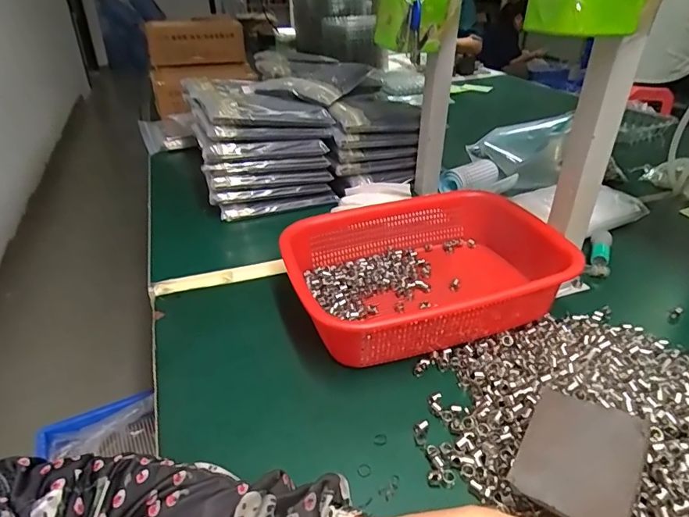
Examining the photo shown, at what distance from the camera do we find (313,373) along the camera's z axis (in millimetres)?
455

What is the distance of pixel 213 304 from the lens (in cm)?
52.5

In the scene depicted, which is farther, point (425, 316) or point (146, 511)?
point (425, 316)

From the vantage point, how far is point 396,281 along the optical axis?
1.741ft

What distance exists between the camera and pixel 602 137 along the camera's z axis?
446mm

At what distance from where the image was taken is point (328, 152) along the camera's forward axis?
0.74 meters

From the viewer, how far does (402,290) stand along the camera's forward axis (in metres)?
0.52

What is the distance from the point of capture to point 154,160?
41.01 inches

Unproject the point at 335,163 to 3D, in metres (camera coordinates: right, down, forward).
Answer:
(-0.014, -0.153, 0.746)

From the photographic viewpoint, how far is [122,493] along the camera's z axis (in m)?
0.27

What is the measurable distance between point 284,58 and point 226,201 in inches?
20.64

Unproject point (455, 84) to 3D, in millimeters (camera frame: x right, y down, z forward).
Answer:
(402, -627, 1670)

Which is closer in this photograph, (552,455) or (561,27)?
(552,455)

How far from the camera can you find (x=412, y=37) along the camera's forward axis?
596mm

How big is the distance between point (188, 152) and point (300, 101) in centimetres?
41.0

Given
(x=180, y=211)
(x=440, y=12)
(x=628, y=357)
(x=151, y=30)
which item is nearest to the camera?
(x=628, y=357)

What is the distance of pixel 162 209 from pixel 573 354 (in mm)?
913

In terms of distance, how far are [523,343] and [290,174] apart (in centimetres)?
44.3

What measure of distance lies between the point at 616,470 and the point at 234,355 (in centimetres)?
33.3

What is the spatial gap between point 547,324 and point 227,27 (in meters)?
1.27

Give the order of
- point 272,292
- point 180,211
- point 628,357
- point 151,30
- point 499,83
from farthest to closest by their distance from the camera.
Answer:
point 499,83
point 151,30
point 180,211
point 272,292
point 628,357

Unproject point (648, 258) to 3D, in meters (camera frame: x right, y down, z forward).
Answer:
(0.429, -0.001, 0.652)

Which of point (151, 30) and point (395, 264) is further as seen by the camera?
point (151, 30)
